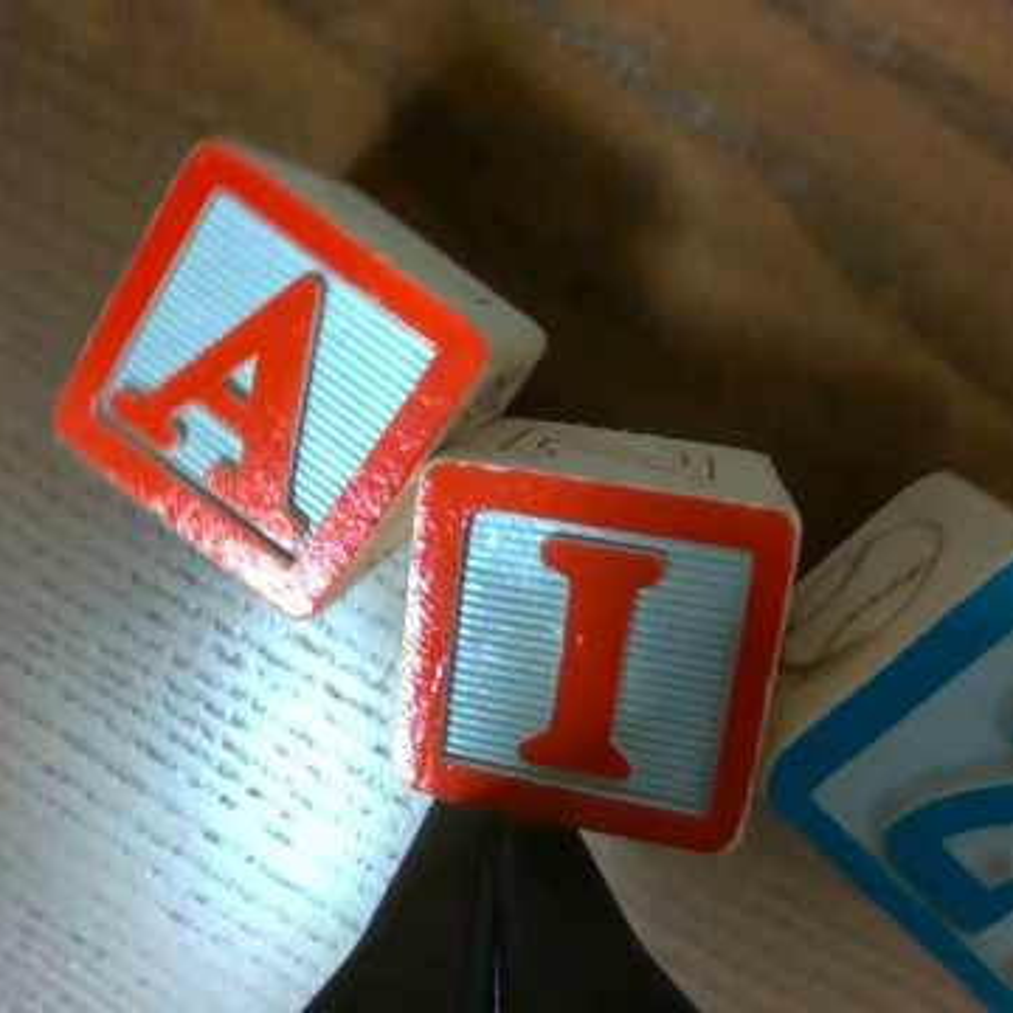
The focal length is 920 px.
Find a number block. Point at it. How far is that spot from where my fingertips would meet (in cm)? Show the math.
Where the fingertips would meet: at (482, 837), depth ≈ 9.5 cm
Number block: at (609, 538), depth ≈ 6.9 cm
Ahead = object depth - fingertip depth = 6.9 - 9.5 = -2.6 cm
Right of the fingertips ≈ 1.0 cm
Down from the fingertips ≈ -3.2 cm
Straight-line distance = √(ahead² + right² + down²) = √((-2.6)² + 1.0² + (-3.2)²) = 4.2 cm
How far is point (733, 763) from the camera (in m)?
0.071
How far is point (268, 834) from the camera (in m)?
0.119
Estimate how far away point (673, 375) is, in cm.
9.7
